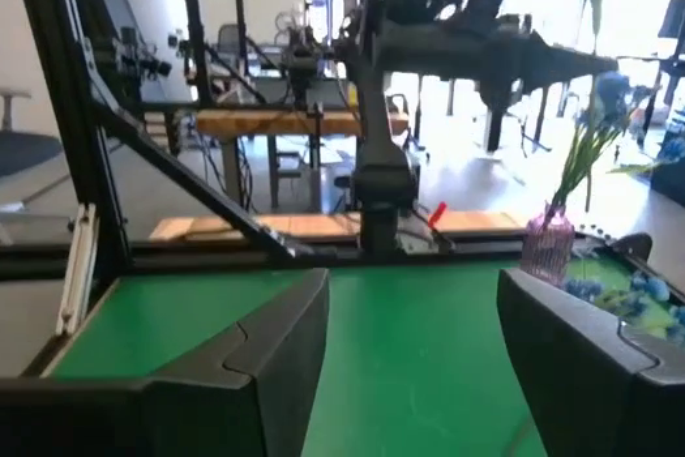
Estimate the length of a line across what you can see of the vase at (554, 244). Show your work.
Actual size ≈ 5.6 cm
Edges: (525, 238), (571, 248)
Apparent size = sqrt((571 - 525)^2 + (248 - 238)^2) = 47 px
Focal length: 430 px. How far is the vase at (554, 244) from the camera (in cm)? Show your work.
Distance from the camera = focal length * actual size / apparent size = 430 * 5.6 / 47 = 51.2 cm
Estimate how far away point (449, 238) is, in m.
0.67
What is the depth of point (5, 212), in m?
2.46
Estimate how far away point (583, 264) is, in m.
0.63
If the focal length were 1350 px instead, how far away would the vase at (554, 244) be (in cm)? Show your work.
Distance from the camera = focal length * actual size / apparent size = 1350 * 5.6 / 47 = 160.9 cm
